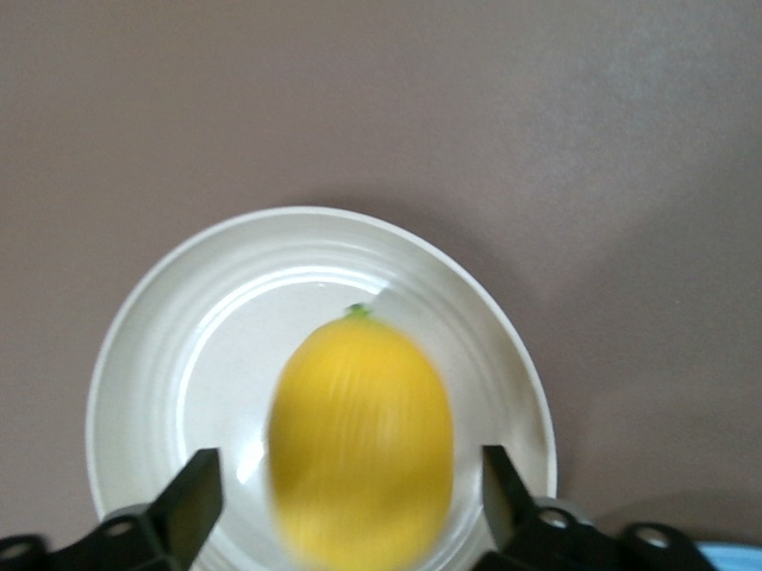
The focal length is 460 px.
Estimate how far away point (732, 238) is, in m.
0.168
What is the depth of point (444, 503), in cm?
17.2
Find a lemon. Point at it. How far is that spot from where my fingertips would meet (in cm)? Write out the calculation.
Where the fingertips would meet: at (353, 454), depth ≈ 16.4 cm
Lemon: at (361, 427), depth ≈ 15.9 cm
Forward = object depth - fingertip depth = 15.9 - 16.4 = -0.5 cm
Right of the fingertips ≈ 0.3 cm
Down from the fingertips ≈ -1.1 cm
Straight-line distance = √(forward² + right² + down²) = √((-0.5)² + 0.3² + (-1.1)²) = 1.2 cm
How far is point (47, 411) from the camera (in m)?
0.245
